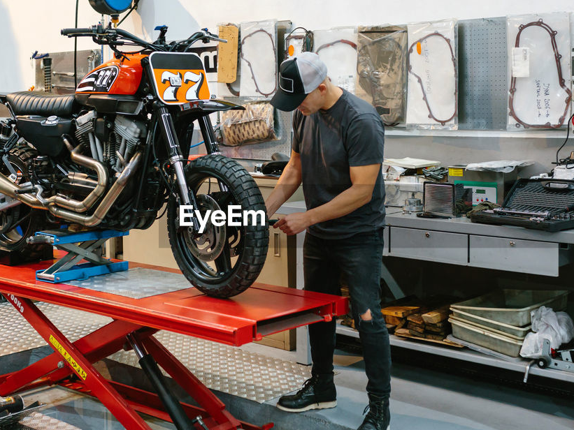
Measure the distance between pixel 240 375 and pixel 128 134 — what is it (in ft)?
4.53

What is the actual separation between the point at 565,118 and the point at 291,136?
5.71ft

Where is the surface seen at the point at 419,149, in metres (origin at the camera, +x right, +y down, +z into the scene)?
(0.75, -0.37, 4.17)

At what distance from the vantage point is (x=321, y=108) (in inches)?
118

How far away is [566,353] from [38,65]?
16.0 feet

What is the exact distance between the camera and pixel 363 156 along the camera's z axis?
288cm

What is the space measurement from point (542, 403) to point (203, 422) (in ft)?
5.33

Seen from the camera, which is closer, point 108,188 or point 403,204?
point 108,188

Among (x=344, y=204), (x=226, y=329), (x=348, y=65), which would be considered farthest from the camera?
(x=348, y=65)

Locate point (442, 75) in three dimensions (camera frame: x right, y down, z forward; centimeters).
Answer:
(84, -75, 398)

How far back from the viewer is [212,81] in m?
5.16

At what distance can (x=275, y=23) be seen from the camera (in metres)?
4.67

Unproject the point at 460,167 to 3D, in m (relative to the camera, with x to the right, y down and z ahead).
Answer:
(0.86, -0.24, 3.68)

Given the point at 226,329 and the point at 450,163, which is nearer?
the point at 226,329

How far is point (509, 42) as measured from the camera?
12.4 feet

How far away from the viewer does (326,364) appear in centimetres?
333

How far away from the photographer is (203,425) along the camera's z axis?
2941 mm

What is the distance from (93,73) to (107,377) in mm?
1775

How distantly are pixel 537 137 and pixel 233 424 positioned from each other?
6.76 feet

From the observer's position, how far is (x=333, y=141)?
2995 millimetres

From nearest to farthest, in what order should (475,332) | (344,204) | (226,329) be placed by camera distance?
(226,329), (344,204), (475,332)

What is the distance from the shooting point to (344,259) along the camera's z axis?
3.08 metres

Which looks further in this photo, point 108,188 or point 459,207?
point 459,207
